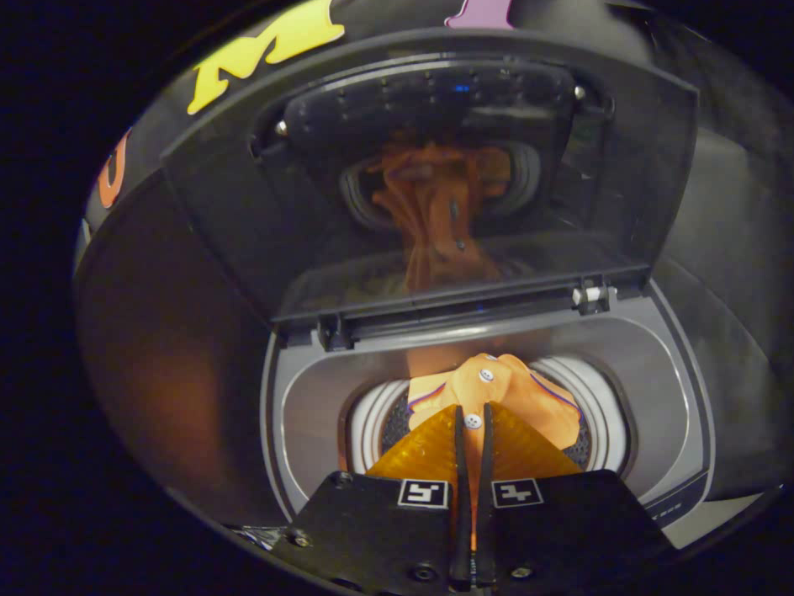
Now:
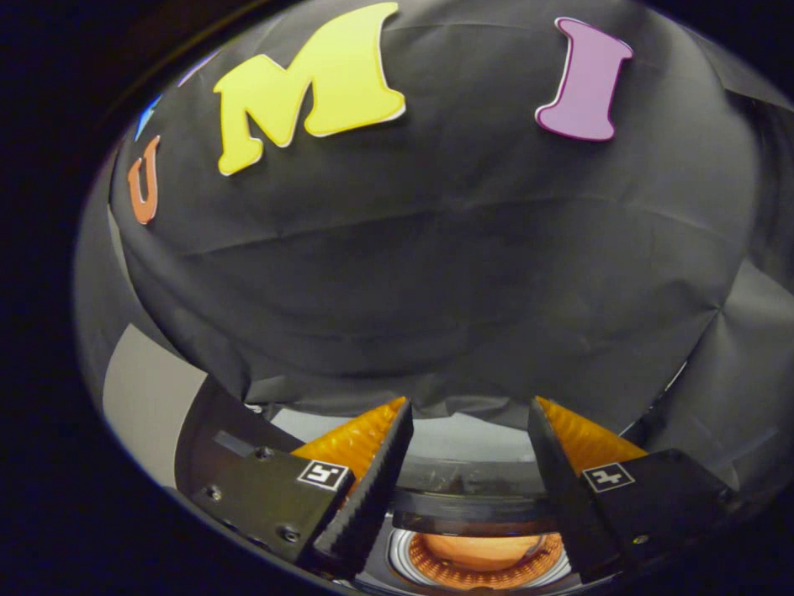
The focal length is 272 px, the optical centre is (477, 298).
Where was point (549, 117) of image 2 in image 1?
[456, 23]
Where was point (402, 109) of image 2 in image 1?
[342, 32]
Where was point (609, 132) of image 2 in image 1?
[509, 30]
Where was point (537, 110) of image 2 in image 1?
[445, 20]
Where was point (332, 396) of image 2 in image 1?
hidden
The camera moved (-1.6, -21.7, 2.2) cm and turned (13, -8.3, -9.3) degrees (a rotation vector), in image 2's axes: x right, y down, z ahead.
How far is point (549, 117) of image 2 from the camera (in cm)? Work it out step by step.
Same point in image 1: (456, 23)
Lens distortion: too large to triangulate
Depth: about 28.5 cm
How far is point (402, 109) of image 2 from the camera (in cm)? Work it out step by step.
Same point in image 1: (342, 32)
Lens distortion: too large to triangulate
Depth: about 26.5 cm
